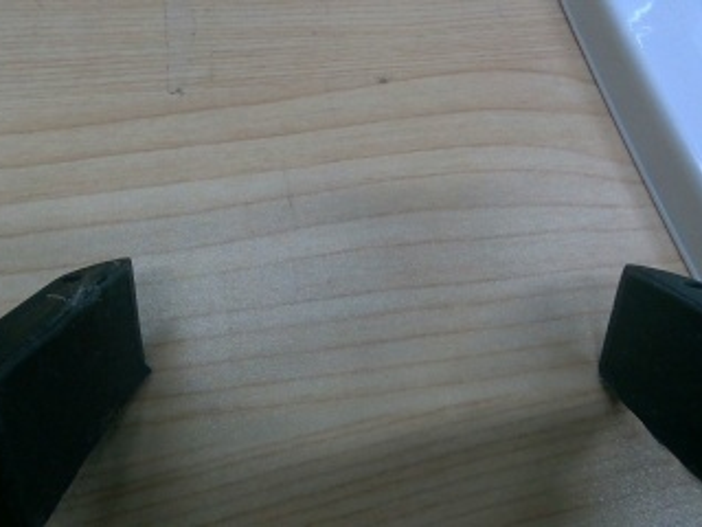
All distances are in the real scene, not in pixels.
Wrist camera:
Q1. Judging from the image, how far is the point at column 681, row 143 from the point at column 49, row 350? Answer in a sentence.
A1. The point at column 681, row 143 and the point at column 49, row 350 sit about 134 millimeters from each other.

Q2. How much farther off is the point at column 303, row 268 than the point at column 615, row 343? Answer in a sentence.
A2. Taking the point at column 615, row 343 as the reference, the point at column 303, row 268 is farther away by 21 millimeters.

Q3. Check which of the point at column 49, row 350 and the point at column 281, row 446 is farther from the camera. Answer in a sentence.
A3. Comparing how far the point at column 49, row 350 and the point at column 281, row 446 are from the camera, the farther is the point at column 281, row 446.

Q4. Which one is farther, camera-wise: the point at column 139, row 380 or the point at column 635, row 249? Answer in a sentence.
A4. In this photo, of the point at column 139, row 380 and the point at column 635, row 249, the more distant one is the point at column 635, row 249.

